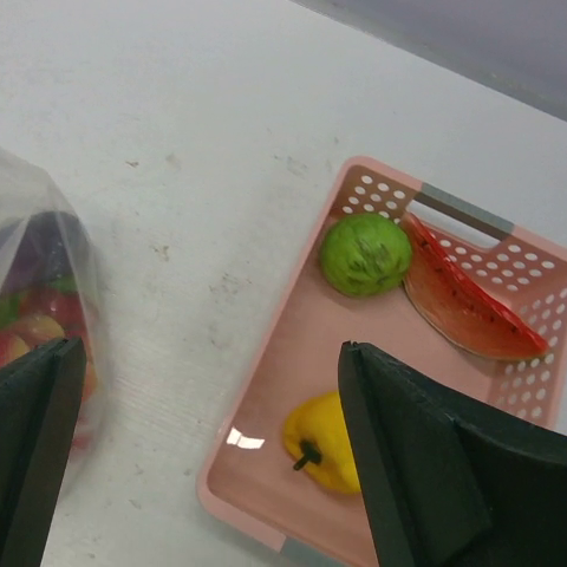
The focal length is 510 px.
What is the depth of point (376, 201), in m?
0.439
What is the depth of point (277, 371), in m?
0.430
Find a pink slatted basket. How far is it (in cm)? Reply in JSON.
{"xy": [555, 254], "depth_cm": 40.0}
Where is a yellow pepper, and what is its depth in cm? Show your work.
Pixel: (325, 455)
Edges: (306, 400), (327, 489)
Size in the image = √((327 - 306)² + (489 - 400)²) = 91 px
True size ≈ 6.8 cm
Distance from the camera = focal length × true size / size in the image = 510 × 6.8 / 91 = 38.1 cm
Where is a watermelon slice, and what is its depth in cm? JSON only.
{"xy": [471, 314], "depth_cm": 41.7}
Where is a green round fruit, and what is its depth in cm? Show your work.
Pixel: (364, 252)
Edges: (320, 254), (411, 254)
Size in the image = 411 - 320 = 91 px
True size ≈ 7.2 cm
Distance from the camera = focal length × true size / size in the image = 510 × 7.2 / 91 = 40.4 cm
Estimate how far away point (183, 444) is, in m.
0.404
